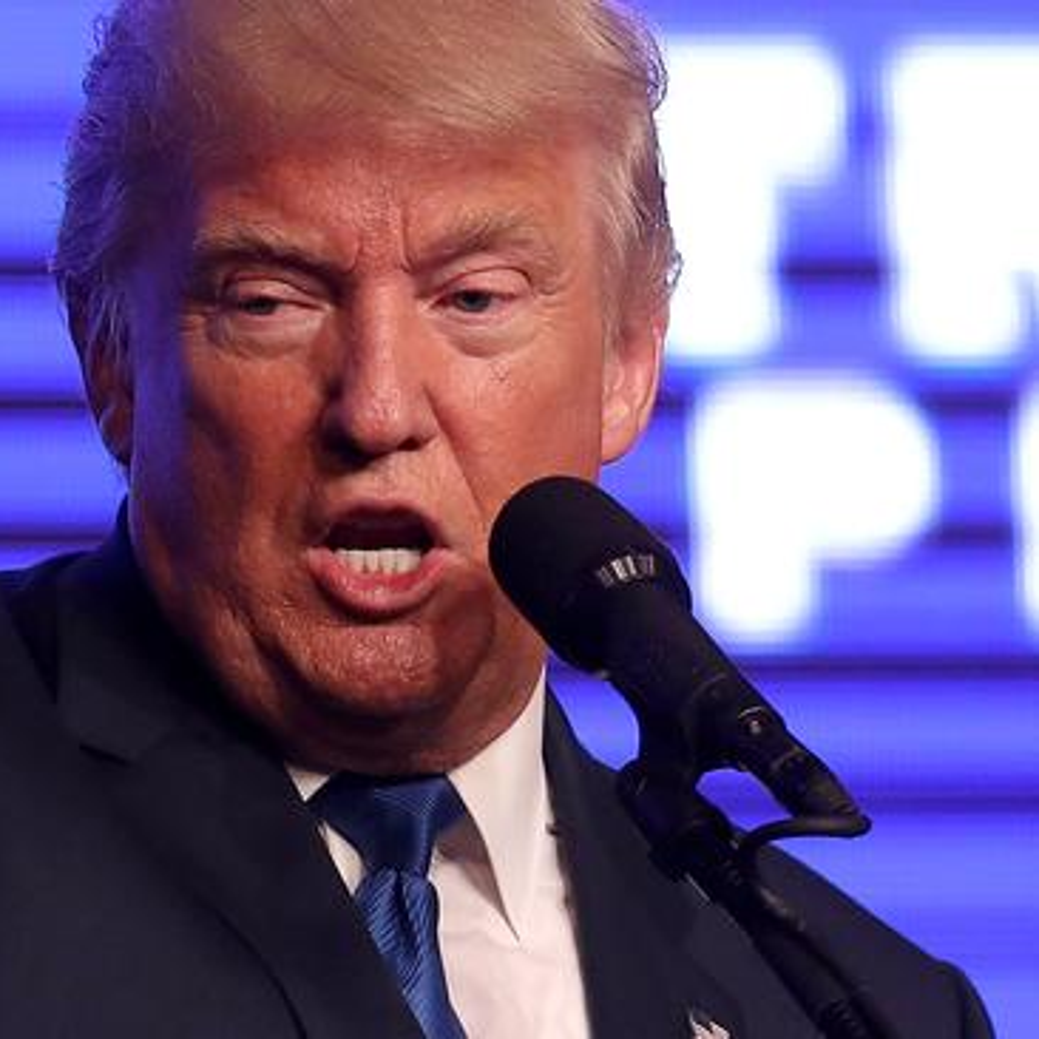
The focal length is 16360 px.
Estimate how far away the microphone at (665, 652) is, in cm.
452.5
